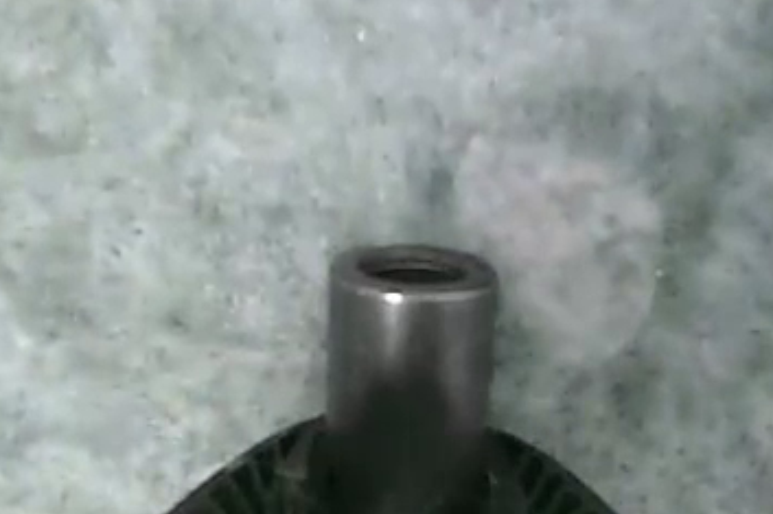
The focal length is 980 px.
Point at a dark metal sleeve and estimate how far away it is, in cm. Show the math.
Location: (412, 307)
Endpoints: (326, 410), (486, 417)
Span in pixels = √((486 − 326)² + (417 − 410)²) = 160 px
Real span ≈ 1.9 cm
Distance from the camera = focal length × real span / span in pixels = 980 × 1.9 / 160 = 11.6 cm
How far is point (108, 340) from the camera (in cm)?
12.9
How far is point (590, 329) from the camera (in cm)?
13.0
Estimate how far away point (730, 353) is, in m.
0.131
